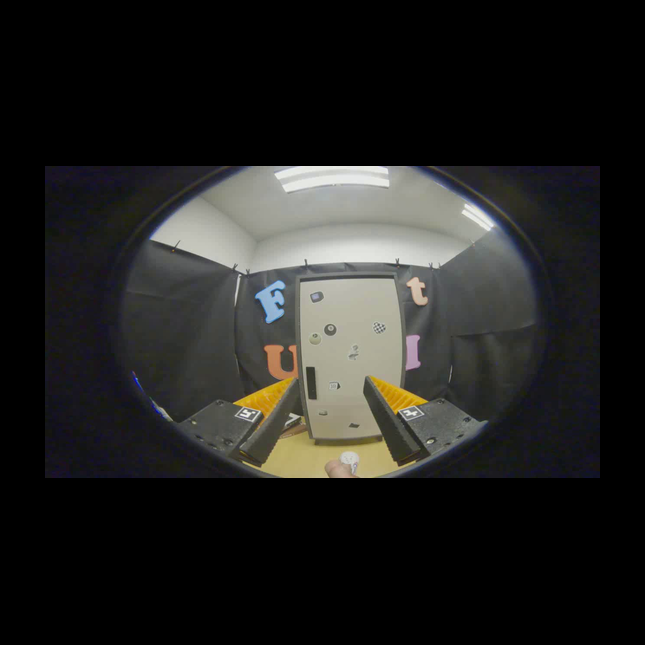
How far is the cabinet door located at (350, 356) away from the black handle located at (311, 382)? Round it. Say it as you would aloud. eighteen centimetres
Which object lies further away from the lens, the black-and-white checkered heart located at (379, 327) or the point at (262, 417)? the black-and-white checkered heart located at (379, 327)
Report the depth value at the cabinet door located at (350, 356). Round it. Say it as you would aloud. forty-six centimetres
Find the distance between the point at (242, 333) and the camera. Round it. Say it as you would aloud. ninety-eight centimetres
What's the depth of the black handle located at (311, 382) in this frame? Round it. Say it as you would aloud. forty-seven centimetres
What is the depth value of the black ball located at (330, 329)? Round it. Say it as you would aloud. forty-eight centimetres
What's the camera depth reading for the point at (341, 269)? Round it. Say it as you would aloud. one hundred eight centimetres
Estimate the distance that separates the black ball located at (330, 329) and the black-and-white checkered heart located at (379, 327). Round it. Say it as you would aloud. seventeen centimetres
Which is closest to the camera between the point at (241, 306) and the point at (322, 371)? the point at (322, 371)
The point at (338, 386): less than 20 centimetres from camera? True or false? false
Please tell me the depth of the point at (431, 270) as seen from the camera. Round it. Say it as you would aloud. eighty-nine centimetres
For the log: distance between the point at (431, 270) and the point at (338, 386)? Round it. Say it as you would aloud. one hundred twenty-eight centimetres
